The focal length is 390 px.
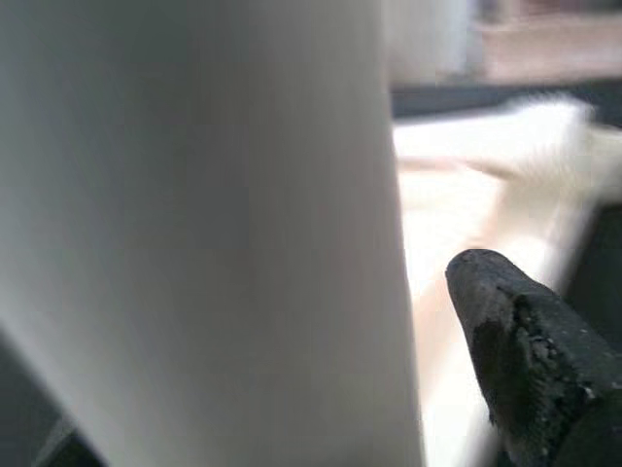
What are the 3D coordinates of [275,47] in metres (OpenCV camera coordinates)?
(-0.004, -0.018, 0.038)

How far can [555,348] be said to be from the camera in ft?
0.201

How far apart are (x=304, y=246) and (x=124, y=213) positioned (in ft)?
0.065

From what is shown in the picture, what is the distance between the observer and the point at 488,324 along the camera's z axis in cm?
6.5

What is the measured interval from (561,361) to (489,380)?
1.2cm

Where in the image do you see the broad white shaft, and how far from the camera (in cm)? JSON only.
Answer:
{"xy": [203, 233], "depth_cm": 4.1}

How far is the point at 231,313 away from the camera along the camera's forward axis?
0.068 metres

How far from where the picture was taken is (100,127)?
34mm

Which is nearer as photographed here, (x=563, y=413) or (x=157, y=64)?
(x=157, y=64)

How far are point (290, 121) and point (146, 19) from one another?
1.5cm

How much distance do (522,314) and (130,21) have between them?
2.73 inches

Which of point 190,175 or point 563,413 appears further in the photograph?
point 563,413

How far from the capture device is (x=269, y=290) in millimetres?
78

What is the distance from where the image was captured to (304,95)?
0.041 meters

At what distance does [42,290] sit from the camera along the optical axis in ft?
0.236

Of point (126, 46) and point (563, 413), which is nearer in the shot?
point (126, 46)

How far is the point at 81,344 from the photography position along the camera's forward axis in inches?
1.88

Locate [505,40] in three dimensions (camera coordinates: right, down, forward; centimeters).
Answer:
(42.9, -42.6, 88.5)
